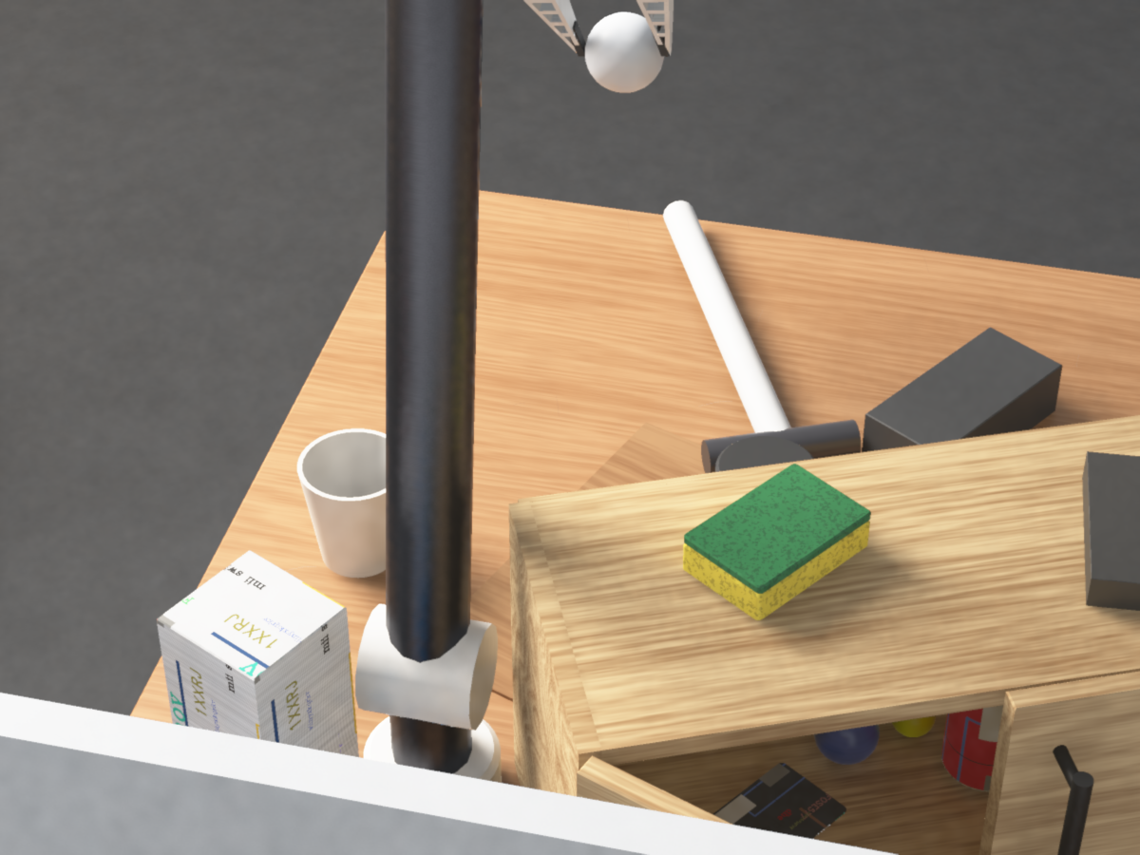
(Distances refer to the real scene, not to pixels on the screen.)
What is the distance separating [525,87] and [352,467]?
1.933m

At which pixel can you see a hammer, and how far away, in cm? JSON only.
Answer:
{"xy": [745, 353], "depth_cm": 175.1}

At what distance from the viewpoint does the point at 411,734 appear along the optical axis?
139.8 cm

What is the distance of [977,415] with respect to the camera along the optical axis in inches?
65.75

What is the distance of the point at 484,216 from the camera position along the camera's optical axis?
6.363ft

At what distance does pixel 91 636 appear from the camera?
2.594 metres

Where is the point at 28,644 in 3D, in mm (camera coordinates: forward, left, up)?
(2585, 588, -236)

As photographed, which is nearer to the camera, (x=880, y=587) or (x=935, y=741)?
(x=880, y=587)

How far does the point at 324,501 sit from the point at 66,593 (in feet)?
3.846

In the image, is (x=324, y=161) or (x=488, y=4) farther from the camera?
(x=488, y=4)

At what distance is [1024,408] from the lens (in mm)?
1703

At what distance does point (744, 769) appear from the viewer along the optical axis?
1452 mm

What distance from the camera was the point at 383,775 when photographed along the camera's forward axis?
852 millimetres

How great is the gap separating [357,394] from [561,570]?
499 millimetres

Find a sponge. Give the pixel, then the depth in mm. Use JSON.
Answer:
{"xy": [776, 541], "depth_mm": 1274}

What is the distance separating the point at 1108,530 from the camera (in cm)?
129.0

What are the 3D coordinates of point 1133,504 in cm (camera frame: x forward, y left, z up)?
(130.6, -30.9, -4.2)

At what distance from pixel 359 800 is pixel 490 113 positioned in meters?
2.644
